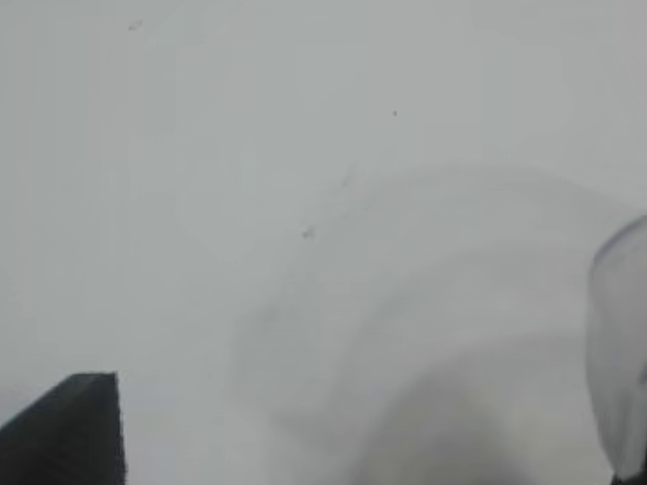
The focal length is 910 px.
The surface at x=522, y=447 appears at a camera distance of 0.167 meters.
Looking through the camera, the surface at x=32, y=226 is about 0.238 meters away.
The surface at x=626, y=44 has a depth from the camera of 0.227 meters.
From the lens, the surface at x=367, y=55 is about 0.250 meters away.
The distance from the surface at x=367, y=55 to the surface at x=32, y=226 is 0.099 meters.
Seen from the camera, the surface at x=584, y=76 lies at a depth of 0.224 meters.
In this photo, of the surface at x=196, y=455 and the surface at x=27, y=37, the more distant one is the surface at x=27, y=37.
